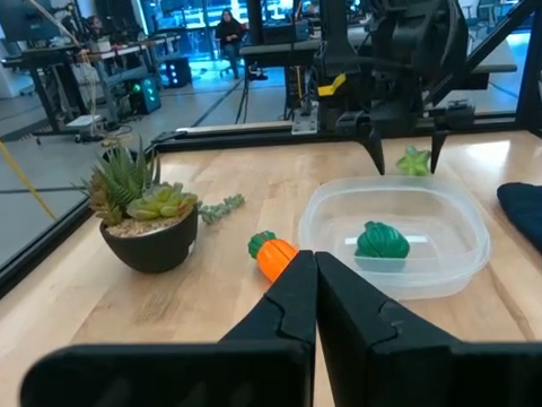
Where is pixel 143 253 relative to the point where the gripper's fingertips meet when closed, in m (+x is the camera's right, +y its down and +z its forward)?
(-0.142, 0.031, 0.263)

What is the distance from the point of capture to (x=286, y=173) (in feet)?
1.992

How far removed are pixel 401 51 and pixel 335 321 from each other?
1.341ft

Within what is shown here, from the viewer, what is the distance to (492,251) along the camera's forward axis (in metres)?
0.365

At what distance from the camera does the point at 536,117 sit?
0.647 meters

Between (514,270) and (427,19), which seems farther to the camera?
(427,19)

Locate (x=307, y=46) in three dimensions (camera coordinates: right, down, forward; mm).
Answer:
(112, -473, 1103)

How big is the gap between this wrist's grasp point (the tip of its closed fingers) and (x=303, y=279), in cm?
2.5

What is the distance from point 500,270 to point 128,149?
0.402m

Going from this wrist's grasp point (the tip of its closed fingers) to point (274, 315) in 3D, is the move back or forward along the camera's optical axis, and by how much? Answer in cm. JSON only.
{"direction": "back", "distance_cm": 4.1}

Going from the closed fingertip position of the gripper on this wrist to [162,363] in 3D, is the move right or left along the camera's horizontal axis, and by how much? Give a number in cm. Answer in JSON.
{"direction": "left", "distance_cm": 2.5}

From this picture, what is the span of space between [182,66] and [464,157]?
482.0 centimetres

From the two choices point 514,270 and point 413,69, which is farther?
point 413,69

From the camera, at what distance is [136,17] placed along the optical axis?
14.568 feet

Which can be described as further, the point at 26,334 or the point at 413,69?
the point at 413,69

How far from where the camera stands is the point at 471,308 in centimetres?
30.1

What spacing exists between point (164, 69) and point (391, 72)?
4.926 meters

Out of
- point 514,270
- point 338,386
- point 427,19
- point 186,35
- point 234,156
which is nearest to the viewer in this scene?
point 338,386

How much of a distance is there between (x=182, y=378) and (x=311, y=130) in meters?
0.727

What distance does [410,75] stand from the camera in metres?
0.429

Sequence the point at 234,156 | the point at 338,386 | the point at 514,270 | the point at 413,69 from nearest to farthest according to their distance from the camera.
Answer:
the point at 338,386, the point at 514,270, the point at 413,69, the point at 234,156

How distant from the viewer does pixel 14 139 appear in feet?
14.677

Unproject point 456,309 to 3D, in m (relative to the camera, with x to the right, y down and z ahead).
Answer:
(0.158, 0.090, 0.302)

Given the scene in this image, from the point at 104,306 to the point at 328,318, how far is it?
336 millimetres

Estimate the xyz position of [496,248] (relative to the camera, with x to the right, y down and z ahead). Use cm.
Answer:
(23.4, 4.6, 36.8)

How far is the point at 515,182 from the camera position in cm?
44.8

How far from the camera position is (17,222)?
8.422 feet
